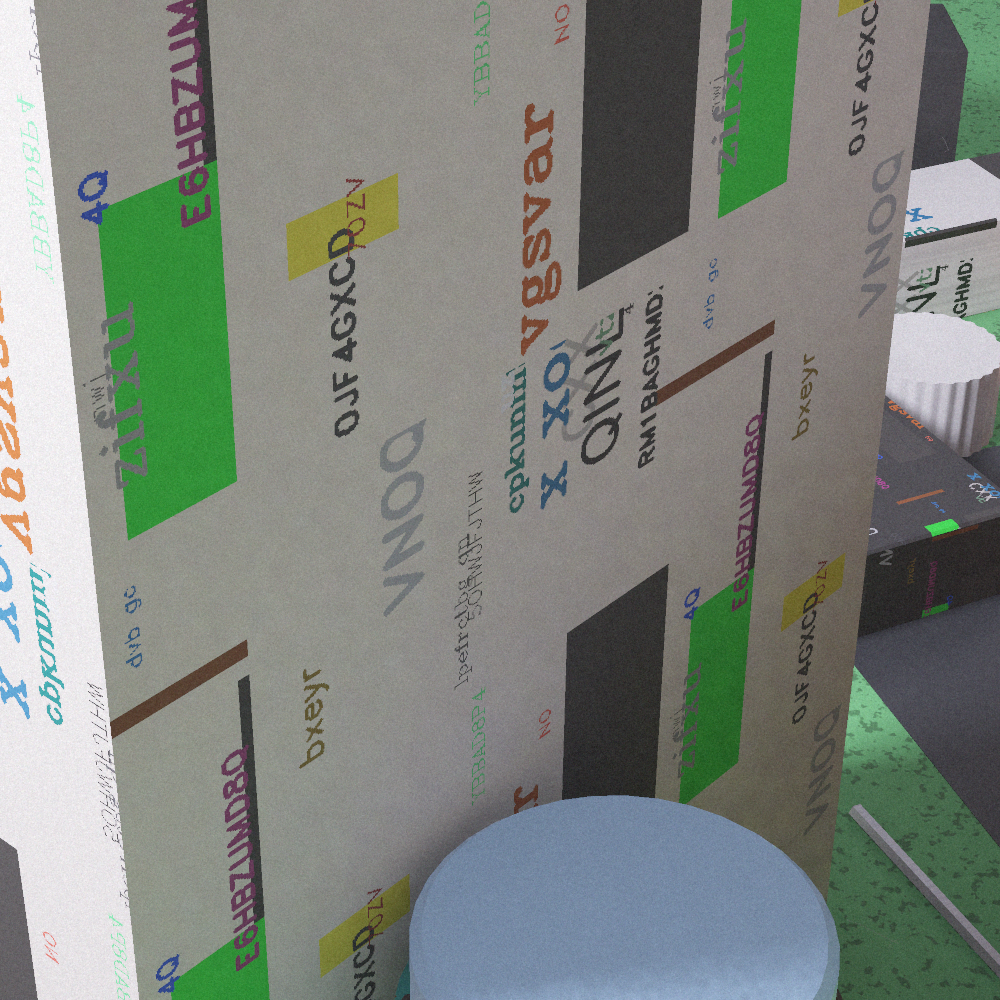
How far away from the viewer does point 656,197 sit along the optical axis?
376 mm

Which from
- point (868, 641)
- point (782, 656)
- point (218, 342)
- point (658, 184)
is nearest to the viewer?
point (218, 342)

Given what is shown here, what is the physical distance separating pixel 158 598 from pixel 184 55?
7.6 centimetres

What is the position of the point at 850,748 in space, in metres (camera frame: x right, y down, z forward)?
(0.089, 0.063, 0.589)

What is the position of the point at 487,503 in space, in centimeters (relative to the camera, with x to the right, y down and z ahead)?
(-0.2, 0.1, 37.2)

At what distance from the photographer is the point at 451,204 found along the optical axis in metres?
0.336

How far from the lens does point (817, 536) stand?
1.525 ft

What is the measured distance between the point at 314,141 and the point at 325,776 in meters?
0.107

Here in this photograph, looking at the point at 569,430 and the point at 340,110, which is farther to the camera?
the point at 569,430

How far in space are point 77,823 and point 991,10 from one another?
772 mm

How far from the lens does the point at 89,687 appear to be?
1.053ft

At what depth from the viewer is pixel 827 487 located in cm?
46.0

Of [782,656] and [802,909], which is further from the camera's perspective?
[782,656]

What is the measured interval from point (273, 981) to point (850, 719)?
0.844 ft

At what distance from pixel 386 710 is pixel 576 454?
0.175 feet

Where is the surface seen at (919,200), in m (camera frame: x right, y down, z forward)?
(0.139, -0.099, 0.773)

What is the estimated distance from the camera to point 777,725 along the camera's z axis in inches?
19.03

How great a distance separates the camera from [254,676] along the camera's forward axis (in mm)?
342

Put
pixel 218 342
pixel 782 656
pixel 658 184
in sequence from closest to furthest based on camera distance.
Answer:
1. pixel 218 342
2. pixel 658 184
3. pixel 782 656

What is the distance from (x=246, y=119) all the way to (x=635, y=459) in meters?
0.125

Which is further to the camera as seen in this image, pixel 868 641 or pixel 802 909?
pixel 868 641

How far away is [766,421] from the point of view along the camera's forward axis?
1.415ft

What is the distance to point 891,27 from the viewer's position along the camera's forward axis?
16.23 inches
